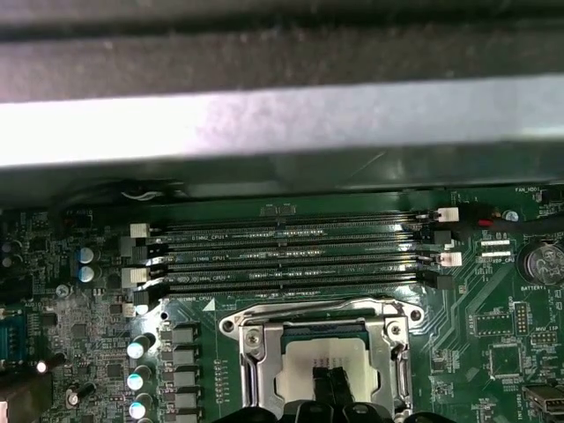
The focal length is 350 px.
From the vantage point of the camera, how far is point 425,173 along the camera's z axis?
0.462ft

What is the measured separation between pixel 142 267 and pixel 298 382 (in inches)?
3.61

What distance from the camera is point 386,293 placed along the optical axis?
17.5 cm

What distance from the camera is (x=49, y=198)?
0.481ft

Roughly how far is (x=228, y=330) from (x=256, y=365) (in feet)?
0.07

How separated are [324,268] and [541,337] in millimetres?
117

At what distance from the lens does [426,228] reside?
16.8 centimetres

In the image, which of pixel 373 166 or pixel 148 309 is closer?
pixel 373 166

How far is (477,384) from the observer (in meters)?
0.17

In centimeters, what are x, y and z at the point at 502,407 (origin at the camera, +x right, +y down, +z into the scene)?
(11.2, 9.7, 17.5)

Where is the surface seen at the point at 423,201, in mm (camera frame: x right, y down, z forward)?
(72, -7, 177)

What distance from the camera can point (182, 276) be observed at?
173mm

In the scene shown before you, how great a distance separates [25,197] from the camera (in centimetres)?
14.4

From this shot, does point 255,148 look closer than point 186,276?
Yes

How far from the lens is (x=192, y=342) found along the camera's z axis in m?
0.17

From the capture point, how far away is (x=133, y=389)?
0.17m

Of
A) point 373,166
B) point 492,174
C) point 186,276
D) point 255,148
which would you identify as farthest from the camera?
point 186,276

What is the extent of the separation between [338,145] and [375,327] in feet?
0.52

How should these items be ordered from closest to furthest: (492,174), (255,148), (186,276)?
1. (255,148)
2. (492,174)
3. (186,276)

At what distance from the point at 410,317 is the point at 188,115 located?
17.4 centimetres

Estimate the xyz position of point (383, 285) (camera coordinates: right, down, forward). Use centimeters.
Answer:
(5.1, 3.5, 17.4)

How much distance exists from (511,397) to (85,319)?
220 millimetres
